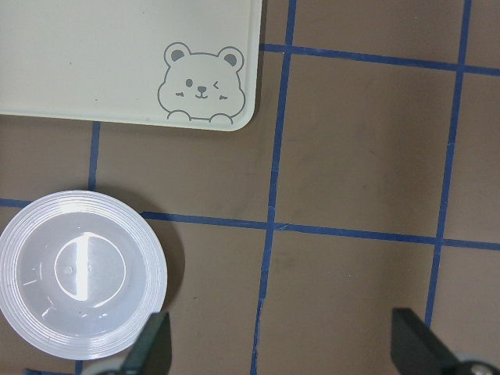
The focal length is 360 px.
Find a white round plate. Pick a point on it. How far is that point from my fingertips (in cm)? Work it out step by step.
Where the fingertips would meet: pixel (278, 318), depth ≈ 16.0 cm
White round plate: pixel (83, 265), depth ≈ 49.5 cm
Forward = object depth - fingertip depth = 49.5 - 16.0 = 33.5 cm
Right of the fingertips ≈ -24.0 cm
Down from the fingertips ≈ 4.8 cm
Total distance = √(forward² + right² + down²) = √(33.5² + (-24.0)² + 4.8²) = 41.5 cm
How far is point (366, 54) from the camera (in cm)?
49.0
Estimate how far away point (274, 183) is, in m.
0.499
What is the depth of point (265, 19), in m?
0.483
